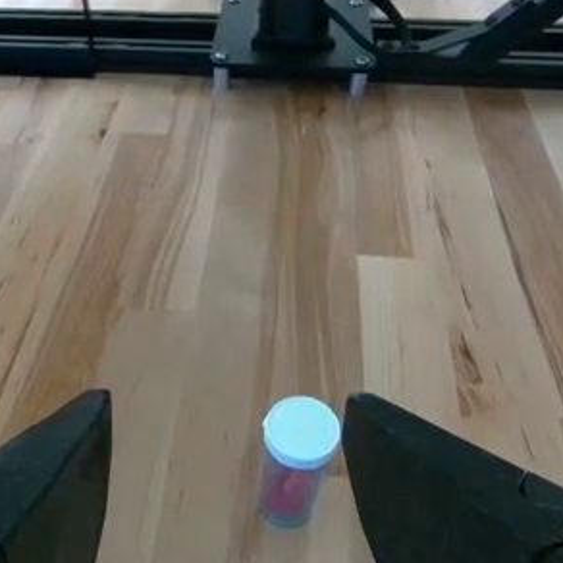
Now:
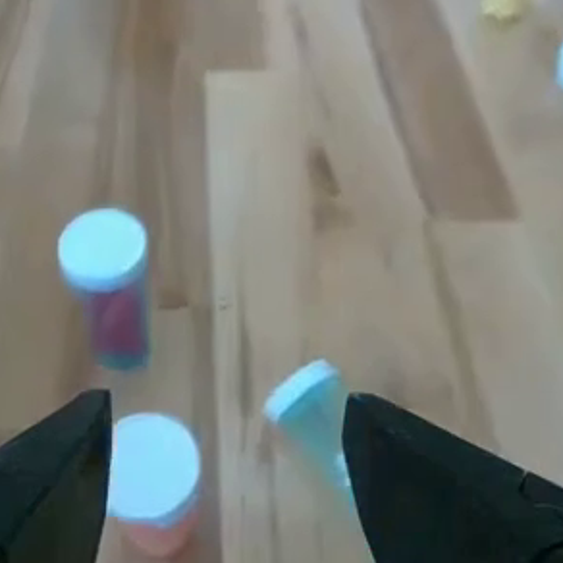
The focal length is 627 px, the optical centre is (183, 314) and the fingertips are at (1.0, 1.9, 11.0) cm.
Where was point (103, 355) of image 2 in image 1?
[273, 515]
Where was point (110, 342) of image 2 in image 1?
[286, 505]
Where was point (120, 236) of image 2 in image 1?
[318, 423]
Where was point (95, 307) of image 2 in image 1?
[279, 475]
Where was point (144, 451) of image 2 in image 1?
out of view
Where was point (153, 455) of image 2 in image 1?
out of view
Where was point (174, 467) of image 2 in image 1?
out of view
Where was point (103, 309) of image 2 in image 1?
[286, 477]
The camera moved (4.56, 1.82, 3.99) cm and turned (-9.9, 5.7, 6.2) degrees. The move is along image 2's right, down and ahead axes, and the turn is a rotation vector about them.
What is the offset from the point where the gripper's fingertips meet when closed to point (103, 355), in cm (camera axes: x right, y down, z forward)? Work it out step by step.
Match in image 1: (273, 515)
Lens distortion: small
Without the rotation = (273, 515) rotated by (9.9, -5.7, -6.2) degrees = (222, 392)
Disparity in x = 222 - 103 = 119 px
Pixels from centre = 222 - 183 = 39 px
Depth = (focal length * move right - pixels from centre * move ahead) / disparity = (627 * 4.56 - 39 * 3.99) / 119 = (2859.12 - 155.61) / 119 = 2703.51 / 119 = 22.7 cm
Right of the camera = (x - centre x) * depth / focal length = (103 - 183) * 22.7 / 627 = -2.9 cm
Down from the camera = (y - centre y) * depth / focal length = (355 - 314) * 22.7 / 627 = 1.5 cm
Offset = (right, down, depth) - fingertips = (-2.9, 1.5, 22.7) - (1.0, 1.9, 11.0) = (-3.9, -0.4, 11.7) cm
Would the fingertips close on that exact spot? no
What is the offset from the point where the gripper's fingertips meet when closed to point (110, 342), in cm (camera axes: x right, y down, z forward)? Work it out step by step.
Match in image 1: (286, 505)
Lens distortion: small
Without the rotation = (286, 505) rotated by (9.9, -5.7, -6.2) degrees = (234, 382)
Disparity in x = 234 - 110 = 124 px
Pixels from centre = 234 - 183 = 51 px
Depth = (focal length * move right - pixels from centre * move ahead) / disparity = (627 * 4.56 - 51 * 3.99) / 124 = (2859.12 - 203.49) / 124 = 2655.63 / 124 = 21.4 cm
Right of the camera = (x - centre x) * depth / focal length = (110 - 183) * 21.4 / 627 = -2.5 cm
Down from the camera = (y - centre y) * depth / focal length = (342 - 314) * 21.4 / 627 = 1.0 cm
Offset = (right, down, depth) - fingertips = (-2.5, 1.0, 21.4) - (1.0, 1.9, 11.0) = (-3.5, -0.9, 10.4) cm
Would the fingertips close on that exact spot? no
